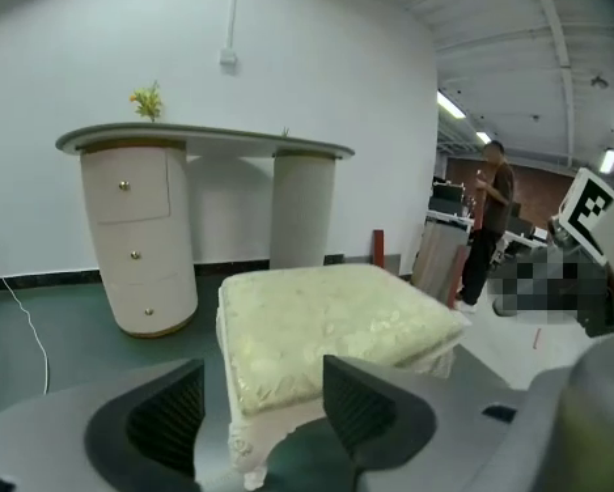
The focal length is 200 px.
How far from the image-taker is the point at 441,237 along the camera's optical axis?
166.1 centimetres

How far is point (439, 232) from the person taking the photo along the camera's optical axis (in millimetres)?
1665

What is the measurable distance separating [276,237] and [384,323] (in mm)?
740

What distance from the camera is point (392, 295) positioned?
0.317 meters

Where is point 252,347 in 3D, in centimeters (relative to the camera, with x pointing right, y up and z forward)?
(-5.5, -10.6, 18.4)

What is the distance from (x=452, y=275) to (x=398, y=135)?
50.94 inches

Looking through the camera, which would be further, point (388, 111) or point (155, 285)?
point (388, 111)

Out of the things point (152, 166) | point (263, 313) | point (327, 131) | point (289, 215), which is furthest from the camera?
point (327, 131)

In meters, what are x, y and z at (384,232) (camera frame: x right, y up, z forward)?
(0.681, 0.126, 1.745)

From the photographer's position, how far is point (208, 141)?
599 mm

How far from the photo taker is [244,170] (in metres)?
1.066

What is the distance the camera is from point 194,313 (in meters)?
0.767

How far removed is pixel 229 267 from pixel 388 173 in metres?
1.424

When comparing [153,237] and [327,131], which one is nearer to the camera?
[153,237]

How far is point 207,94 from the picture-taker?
85.2 centimetres

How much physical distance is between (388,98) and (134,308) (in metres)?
2.081

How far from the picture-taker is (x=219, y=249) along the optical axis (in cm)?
112.7
